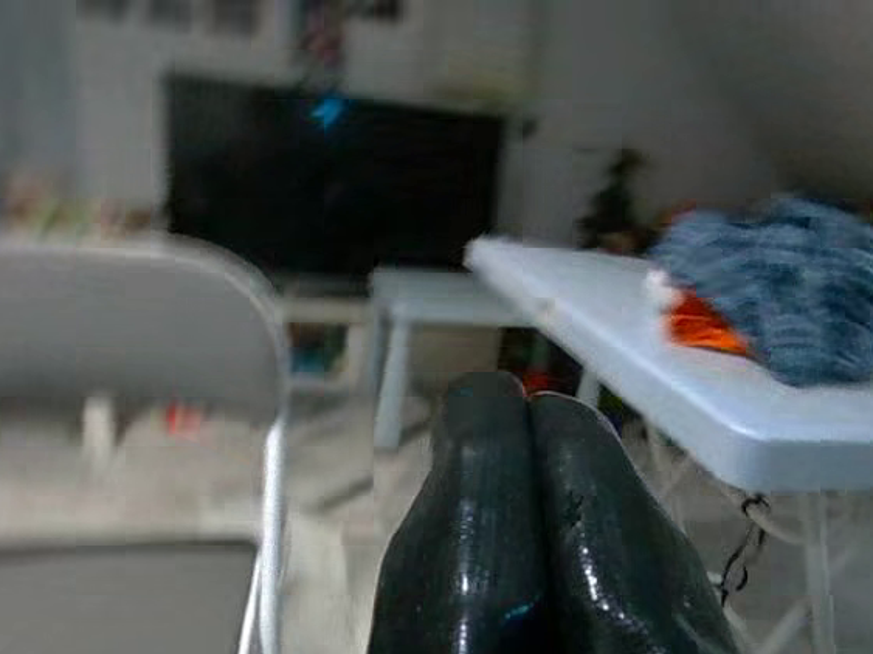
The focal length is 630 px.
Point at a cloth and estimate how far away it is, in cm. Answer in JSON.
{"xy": [808, 282], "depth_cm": 57.8}
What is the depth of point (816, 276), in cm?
57.5
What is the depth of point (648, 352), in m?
0.603
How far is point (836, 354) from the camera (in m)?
0.587
